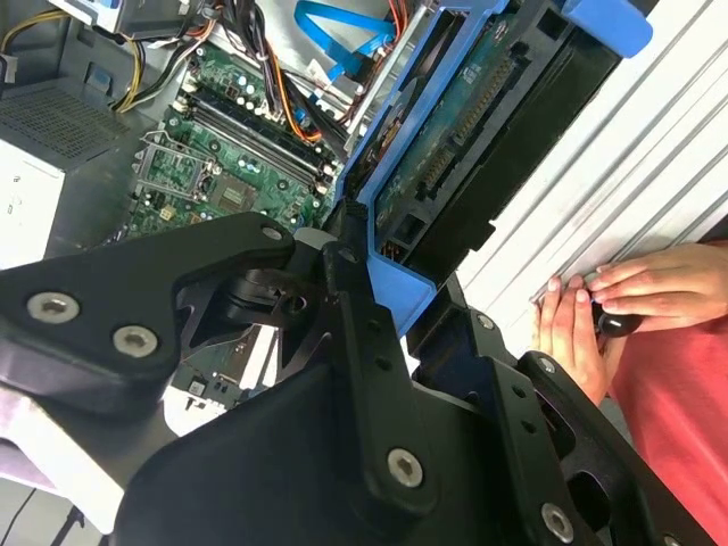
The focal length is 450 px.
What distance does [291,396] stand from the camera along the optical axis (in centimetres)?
7.8

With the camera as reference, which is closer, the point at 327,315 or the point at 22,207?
the point at 327,315

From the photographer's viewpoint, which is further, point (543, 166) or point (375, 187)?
point (543, 166)

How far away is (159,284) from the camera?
0.263 ft

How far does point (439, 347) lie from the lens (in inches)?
5.23

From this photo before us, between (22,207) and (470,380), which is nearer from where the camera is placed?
(470,380)

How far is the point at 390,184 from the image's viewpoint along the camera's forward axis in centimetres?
15.1

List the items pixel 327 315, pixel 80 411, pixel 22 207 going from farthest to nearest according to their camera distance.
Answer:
pixel 22 207 → pixel 327 315 → pixel 80 411

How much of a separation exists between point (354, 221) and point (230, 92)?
0.327m

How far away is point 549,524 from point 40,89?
1.547 feet

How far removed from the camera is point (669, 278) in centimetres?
44.0

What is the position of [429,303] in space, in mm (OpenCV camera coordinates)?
(20, 10, 132)

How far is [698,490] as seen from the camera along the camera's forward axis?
1.831ft

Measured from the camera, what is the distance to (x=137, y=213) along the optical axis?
0.484 m

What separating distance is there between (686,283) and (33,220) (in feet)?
1.886

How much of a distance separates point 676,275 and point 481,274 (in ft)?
0.625

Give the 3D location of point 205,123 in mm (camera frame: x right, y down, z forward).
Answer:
(-149, -139, 427)

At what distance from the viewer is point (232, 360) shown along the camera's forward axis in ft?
1.536

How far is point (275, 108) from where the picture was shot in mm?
393

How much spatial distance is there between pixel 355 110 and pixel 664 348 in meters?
0.555

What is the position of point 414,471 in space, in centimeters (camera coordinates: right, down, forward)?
(0.8, 3.0, 6.6)

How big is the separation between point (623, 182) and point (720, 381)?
0.315 meters

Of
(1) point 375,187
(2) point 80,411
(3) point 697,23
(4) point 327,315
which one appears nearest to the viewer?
(2) point 80,411
